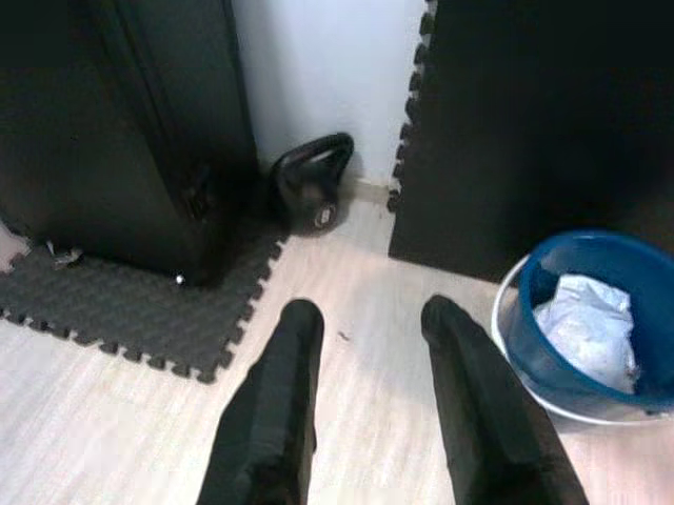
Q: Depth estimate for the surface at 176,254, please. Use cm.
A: roughly 86.6 centimetres
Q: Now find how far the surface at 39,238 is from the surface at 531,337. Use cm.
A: roughly 105.5 centimetres
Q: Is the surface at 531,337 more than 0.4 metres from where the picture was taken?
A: yes
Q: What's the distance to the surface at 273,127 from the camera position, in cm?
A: roughly 98.7 centimetres
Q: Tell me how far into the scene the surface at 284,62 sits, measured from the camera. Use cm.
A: roughly 85.6 centimetres
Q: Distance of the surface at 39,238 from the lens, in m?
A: roughly 0.979 metres
